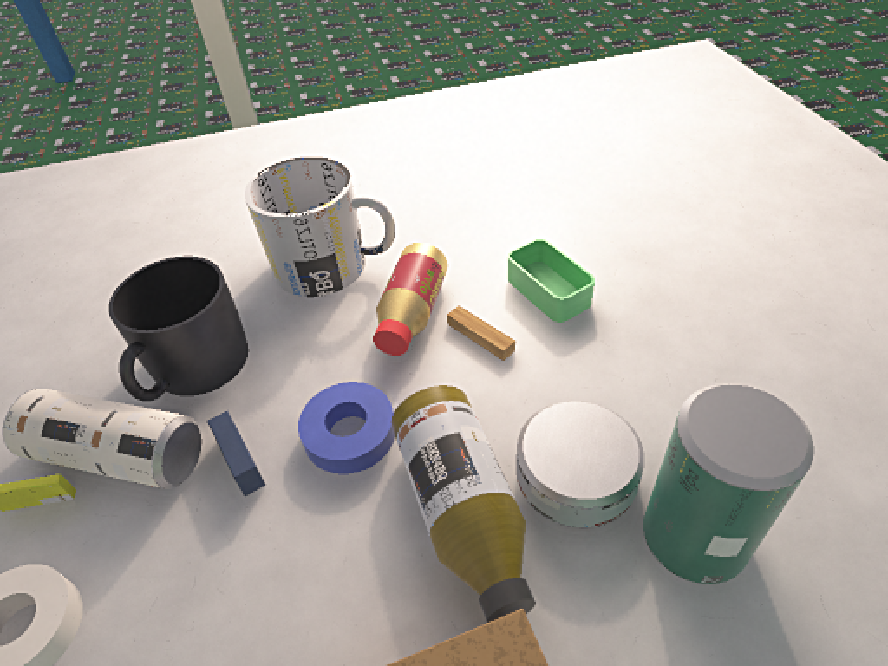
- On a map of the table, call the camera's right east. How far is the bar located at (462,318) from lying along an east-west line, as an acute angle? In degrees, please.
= 45
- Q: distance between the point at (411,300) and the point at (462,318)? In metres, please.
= 0.05
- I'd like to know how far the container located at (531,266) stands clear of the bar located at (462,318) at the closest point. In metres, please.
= 0.05
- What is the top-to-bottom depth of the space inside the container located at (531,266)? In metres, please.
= 0.03
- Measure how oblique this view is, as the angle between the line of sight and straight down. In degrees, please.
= 44
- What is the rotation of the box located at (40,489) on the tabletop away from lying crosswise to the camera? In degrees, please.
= 9
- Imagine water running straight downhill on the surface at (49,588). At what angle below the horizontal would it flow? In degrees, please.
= 0
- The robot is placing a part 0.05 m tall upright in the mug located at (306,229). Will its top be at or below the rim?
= yep
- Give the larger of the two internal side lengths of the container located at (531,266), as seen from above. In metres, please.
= 0.08
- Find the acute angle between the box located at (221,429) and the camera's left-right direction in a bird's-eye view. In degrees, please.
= 57
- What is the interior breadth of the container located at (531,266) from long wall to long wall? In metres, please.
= 0.04
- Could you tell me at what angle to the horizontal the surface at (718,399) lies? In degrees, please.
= 0
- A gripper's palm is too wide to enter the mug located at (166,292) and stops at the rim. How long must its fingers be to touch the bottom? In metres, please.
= 0.07
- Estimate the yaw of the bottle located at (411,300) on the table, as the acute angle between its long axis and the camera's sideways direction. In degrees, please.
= 76
